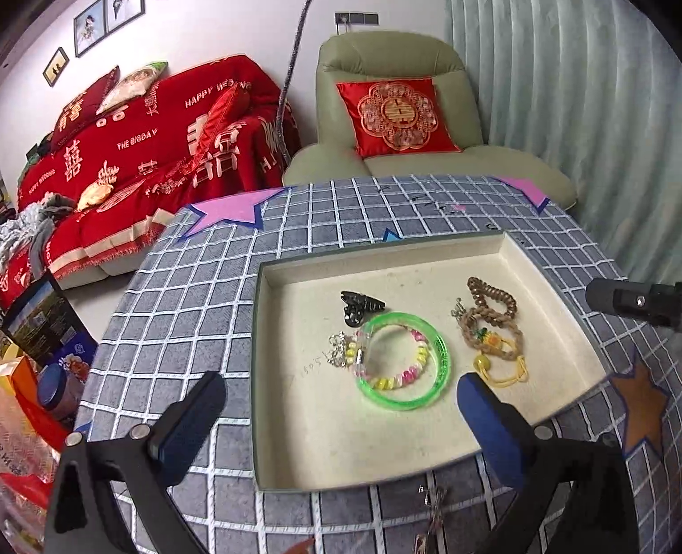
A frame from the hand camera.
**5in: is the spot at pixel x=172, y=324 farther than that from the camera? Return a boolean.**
true

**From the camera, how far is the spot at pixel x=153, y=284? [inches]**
12.3in

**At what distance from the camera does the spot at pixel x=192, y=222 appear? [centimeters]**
43.2cm

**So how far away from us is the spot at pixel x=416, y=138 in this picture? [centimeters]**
91.7cm

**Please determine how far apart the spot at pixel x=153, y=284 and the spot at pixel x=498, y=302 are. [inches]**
16.7in

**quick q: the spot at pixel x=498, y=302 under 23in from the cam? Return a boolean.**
true

